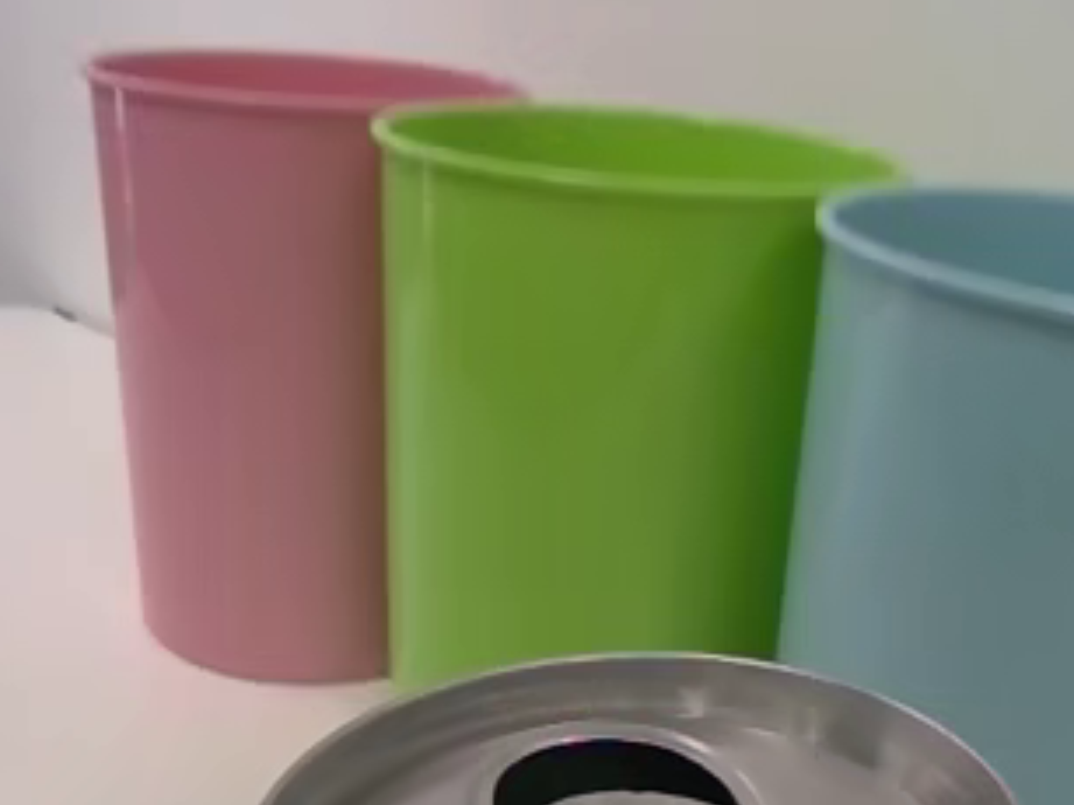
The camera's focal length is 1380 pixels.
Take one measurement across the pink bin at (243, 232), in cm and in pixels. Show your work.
True size ~ 26.5 cm
Opposite edges: (302, 57), (302, 680)
Apparent size = 680 - 57 = 623 px
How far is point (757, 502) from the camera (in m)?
0.40
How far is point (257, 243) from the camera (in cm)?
46.1
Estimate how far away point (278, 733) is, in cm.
50.7
